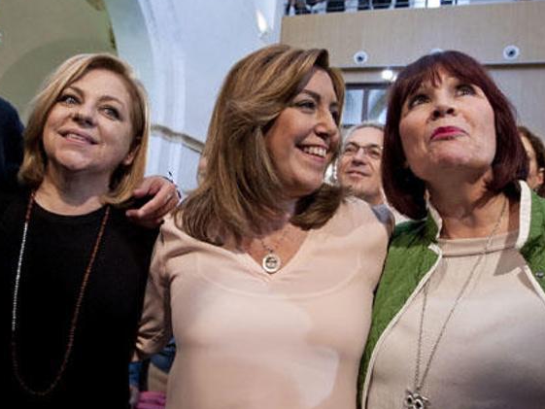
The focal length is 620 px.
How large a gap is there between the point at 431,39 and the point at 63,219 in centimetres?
1217

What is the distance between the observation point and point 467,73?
179 cm

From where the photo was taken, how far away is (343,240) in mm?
1826

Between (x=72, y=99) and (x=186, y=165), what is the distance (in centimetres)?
761

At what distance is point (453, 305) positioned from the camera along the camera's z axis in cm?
168

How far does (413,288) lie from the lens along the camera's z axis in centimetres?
176

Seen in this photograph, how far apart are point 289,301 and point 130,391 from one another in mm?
802

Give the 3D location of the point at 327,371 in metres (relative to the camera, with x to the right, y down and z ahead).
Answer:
(0.14, 0.43, 1.61)

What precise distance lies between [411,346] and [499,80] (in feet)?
39.3

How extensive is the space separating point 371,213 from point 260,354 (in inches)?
26.3

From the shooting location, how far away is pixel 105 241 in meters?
1.88

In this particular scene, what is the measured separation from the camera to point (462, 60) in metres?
1.81

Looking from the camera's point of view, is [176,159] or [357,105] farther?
[357,105]

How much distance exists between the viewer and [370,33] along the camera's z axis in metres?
13.2

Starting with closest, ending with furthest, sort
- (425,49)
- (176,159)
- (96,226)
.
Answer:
(96,226) < (176,159) < (425,49)

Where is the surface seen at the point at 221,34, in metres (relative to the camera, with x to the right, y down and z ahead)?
(-0.91, -3.04, 10.94)

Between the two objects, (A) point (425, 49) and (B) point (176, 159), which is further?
(A) point (425, 49)

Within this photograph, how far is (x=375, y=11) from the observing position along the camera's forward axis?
43.2 feet

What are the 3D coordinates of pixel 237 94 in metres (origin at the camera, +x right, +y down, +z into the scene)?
(-0.11, -0.35, 1.94)

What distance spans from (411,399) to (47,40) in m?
9.96

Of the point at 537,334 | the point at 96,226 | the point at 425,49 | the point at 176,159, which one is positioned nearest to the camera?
the point at 537,334

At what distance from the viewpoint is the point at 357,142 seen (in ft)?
12.7

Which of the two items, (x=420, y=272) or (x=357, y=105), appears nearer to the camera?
(x=420, y=272)
